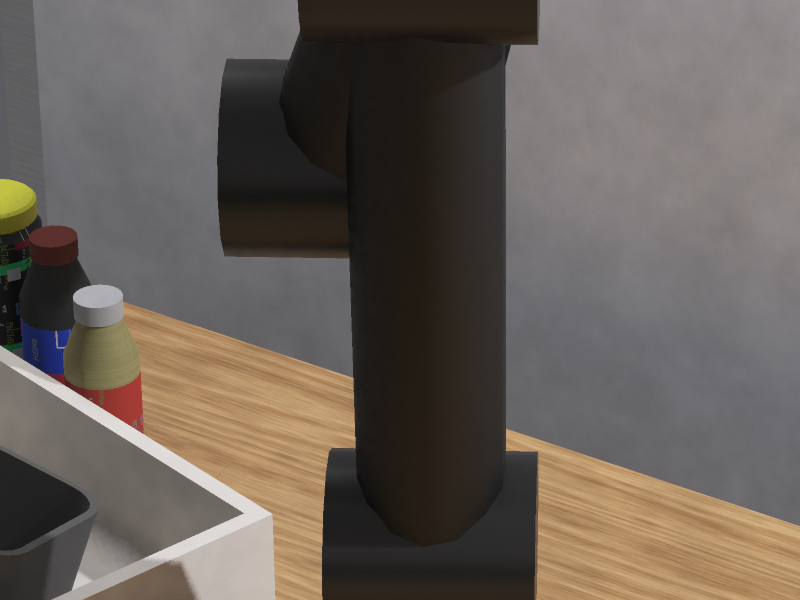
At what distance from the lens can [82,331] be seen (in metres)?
2.102

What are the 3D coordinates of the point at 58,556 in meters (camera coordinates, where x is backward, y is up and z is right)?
(-1.961, -0.144, -0.191)

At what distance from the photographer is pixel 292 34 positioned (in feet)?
7.880

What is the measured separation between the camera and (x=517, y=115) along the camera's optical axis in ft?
7.596

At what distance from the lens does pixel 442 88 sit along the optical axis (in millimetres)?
1643

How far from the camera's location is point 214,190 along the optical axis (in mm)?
2505

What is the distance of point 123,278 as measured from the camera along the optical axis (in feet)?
8.516

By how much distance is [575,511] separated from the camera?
2.123 meters

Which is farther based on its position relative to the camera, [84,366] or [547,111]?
[547,111]

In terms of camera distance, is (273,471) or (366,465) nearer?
(366,465)

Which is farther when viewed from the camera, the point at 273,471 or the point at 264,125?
the point at 273,471

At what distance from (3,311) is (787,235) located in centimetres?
49.9

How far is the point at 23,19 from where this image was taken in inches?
191.98

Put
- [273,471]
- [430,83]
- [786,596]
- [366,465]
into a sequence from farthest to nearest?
[273,471]
[786,596]
[366,465]
[430,83]

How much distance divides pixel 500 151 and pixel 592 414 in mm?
711

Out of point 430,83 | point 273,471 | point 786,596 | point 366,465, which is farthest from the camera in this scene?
point 273,471

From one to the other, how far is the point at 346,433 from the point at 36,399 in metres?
0.207

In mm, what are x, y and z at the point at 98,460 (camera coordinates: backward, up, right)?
(-2090, -96, -180)

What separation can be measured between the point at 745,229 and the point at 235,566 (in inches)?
17.99

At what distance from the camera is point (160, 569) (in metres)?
1.937

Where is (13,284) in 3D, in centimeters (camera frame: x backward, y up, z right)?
(-220.0, 1.0, -24.3)

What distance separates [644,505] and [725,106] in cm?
26.8

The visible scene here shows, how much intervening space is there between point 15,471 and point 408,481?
0.329 meters
